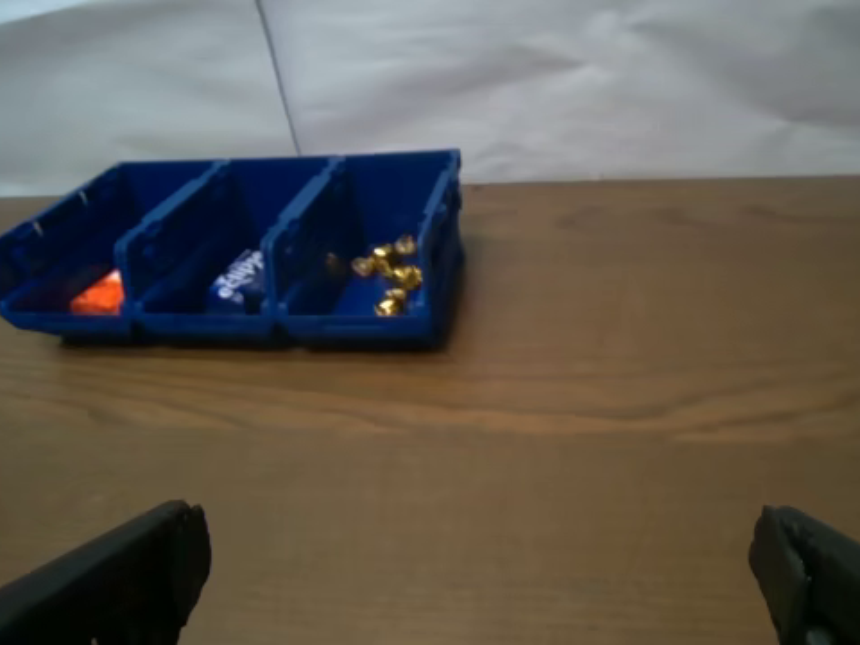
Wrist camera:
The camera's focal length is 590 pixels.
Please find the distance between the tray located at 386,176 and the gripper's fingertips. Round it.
It's 40 centimetres.
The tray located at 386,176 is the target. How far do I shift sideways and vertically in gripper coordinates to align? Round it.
Move the gripper 9 centimetres left and 4 centimetres down.
